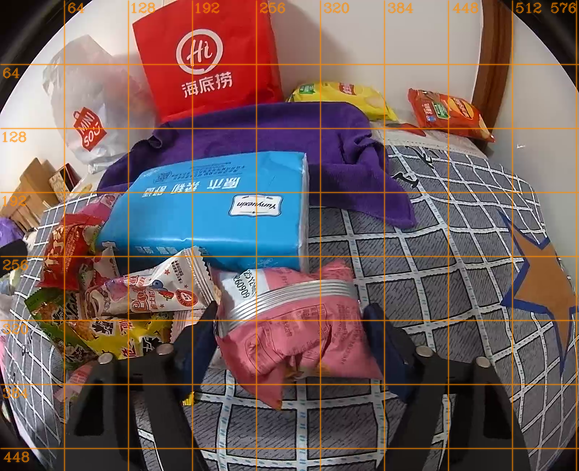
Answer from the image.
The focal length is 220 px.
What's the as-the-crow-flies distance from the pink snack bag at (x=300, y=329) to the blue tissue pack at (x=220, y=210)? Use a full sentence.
The distance separating the pink snack bag at (x=300, y=329) and the blue tissue pack at (x=220, y=210) is roughly 7.4 cm.
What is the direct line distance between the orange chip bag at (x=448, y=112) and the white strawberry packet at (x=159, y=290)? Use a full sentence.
The vector from the orange chip bag at (x=448, y=112) to the white strawberry packet at (x=159, y=290) has a length of 49.9 cm.
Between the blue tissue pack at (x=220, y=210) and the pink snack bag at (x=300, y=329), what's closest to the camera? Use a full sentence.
Of the blue tissue pack at (x=220, y=210) and the pink snack bag at (x=300, y=329), the camera is closer to the pink snack bag.
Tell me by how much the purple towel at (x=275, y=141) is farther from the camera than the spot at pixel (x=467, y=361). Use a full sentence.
The distance from the camera to the purple towel at (x=275, y=141) exceeds that to the spot at pixel (x=467, y=361) by 17.2 cm.
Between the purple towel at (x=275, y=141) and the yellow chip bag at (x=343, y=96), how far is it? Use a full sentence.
The straight-line distance between the yellow chip bag at (x=343, y=96) and the purple towel at (x=275, y=141) is 16.0 cm.
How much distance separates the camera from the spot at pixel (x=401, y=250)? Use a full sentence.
The spot at pixel (x=401, y=250) lies at roughly 15.7 cm from the camera.
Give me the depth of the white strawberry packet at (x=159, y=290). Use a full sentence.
The white strawberry packet at (x=159, y=290) sits 10.5 cm from the camera.
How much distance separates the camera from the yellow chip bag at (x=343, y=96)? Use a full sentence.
The yellow chip bag at (x=343, y=96) has a depth from the camera of 30.5 cm.
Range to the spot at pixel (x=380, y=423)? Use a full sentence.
The distance from the camera to the spot at pixel (x=380, y=423) is 8.6 cm.
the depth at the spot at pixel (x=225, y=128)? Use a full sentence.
Looking through the camera, the spot at pixel (x=225, y=128) is about 31.7 cm away.
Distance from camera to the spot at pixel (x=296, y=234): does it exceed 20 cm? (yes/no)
no
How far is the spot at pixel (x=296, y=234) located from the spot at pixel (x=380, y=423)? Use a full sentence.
The spot at pixel (x=296, y=234) and the spot at pixel (x=380, y=423) sit about 11.4 cm from each other.
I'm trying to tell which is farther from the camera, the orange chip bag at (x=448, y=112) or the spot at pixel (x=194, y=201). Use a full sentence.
Comparing the orange chip bag at (x=448, y=112) with the spot at pixel (x=194, y=201), the object at greater depth is the orange chip bag at (x=448, y=112).
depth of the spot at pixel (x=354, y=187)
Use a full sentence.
From the lens, the spot at pixel (x=354, y=187) is about 17.2 cm away.
